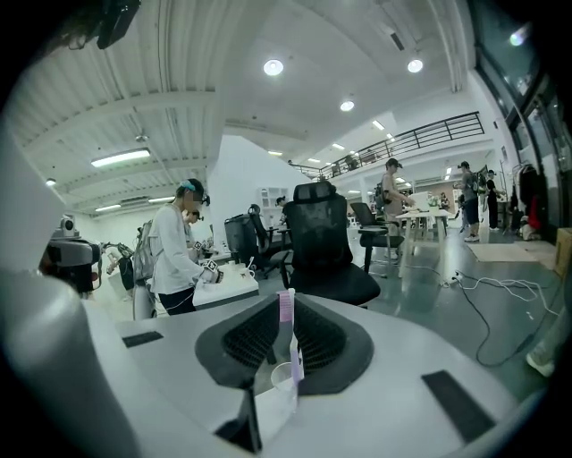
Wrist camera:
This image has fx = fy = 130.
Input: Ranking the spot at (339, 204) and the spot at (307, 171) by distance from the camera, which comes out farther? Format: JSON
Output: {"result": "spot at (307, 171)"}
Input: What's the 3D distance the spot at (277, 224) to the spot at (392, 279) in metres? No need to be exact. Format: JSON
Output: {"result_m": 3.1}
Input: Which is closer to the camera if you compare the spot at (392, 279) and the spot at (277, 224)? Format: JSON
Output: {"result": "spot at (392, 279)"}
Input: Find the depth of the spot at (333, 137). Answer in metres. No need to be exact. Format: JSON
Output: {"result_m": 6.1}
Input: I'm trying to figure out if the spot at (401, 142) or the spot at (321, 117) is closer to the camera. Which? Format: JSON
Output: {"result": "spot at (401, 142)"}
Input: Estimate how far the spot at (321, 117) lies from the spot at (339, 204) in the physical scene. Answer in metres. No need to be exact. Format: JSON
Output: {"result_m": 6.3}
